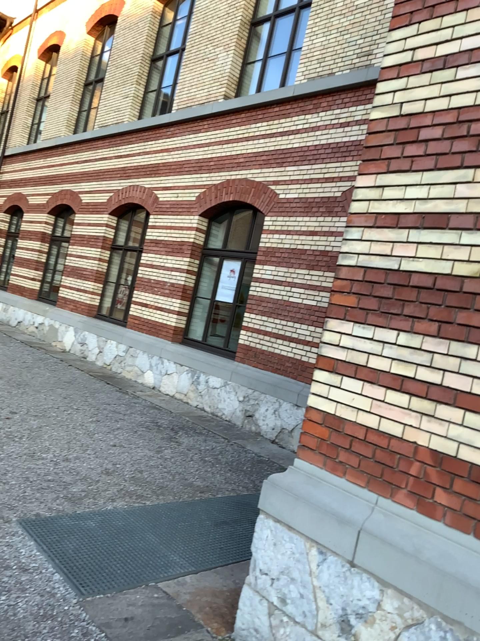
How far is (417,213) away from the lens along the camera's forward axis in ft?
8.36

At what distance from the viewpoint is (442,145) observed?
8.22ft

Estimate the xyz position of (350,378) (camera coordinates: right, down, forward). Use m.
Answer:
(0.56, 0.33, 2.68)

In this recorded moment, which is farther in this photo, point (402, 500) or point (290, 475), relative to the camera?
point (290, 475)

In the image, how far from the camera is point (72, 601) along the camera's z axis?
2.85 meters

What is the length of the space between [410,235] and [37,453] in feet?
12.4

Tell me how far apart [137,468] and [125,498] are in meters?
0.49

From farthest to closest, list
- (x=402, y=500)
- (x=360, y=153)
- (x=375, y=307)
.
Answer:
(x=360, y=153) → (x=375, y=307) → (x=402, y=500)

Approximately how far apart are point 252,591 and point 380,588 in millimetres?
772

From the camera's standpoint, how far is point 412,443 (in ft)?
7.83

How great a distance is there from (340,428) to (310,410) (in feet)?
0.72

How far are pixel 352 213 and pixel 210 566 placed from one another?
8.07 feet

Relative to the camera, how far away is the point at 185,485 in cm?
488

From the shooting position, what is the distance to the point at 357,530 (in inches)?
95.2

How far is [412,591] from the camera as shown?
7.16 feet

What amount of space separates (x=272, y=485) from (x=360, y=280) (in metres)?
1.18

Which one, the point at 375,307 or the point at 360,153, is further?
the point at 360,153

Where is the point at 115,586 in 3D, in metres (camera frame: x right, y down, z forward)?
(-0.72, 1.57, 3.05)

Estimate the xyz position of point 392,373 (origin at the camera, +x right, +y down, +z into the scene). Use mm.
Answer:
(731, 283, 2514)

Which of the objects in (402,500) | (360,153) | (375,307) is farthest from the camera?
(360,153)

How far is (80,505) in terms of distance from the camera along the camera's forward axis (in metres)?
4.06

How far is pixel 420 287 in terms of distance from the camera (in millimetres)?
2473
